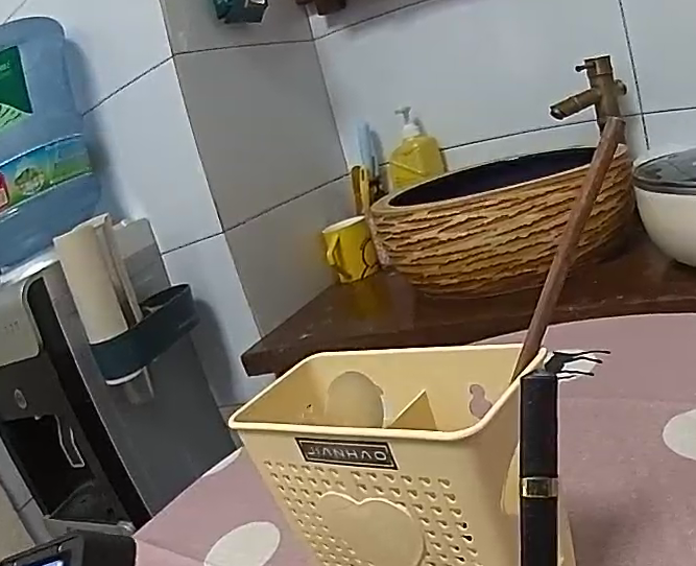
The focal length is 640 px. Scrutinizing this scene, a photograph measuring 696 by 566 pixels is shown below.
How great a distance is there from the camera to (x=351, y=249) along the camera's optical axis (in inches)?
46.18

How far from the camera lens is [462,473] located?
8.61 inches

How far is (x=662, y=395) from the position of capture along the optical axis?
464mm

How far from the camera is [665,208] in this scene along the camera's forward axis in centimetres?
67.2

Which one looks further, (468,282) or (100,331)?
(100,331)

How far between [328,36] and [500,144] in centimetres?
42.6

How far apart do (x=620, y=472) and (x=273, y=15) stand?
1.069 m

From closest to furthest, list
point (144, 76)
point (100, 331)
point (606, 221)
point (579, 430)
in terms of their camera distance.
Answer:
point (579, 430), point (606, 221), point (100, 331), point (144, 76)

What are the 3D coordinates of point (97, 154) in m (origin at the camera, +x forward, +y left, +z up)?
(1.092, 0.463, 0.248)

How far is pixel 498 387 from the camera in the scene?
0.278 meters

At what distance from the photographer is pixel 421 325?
82.5 centimetres

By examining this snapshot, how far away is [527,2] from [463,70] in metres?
0.174

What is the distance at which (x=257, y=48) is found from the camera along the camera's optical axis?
44.13 inches

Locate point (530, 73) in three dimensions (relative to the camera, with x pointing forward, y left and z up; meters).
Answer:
(1.092, -0.302, 0.389)

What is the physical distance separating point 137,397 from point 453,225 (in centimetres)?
54.0

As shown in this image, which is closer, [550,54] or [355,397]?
[355,397]

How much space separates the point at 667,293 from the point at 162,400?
795 millimetres

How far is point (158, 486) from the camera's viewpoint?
100.5cm

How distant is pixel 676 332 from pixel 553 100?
25.71 inches

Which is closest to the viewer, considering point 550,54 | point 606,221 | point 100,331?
point 606,221

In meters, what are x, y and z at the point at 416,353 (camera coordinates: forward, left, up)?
(0.303, -0.033, -0.033)

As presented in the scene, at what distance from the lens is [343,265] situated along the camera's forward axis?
46.44 inches

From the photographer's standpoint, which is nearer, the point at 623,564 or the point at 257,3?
the point at 623,564
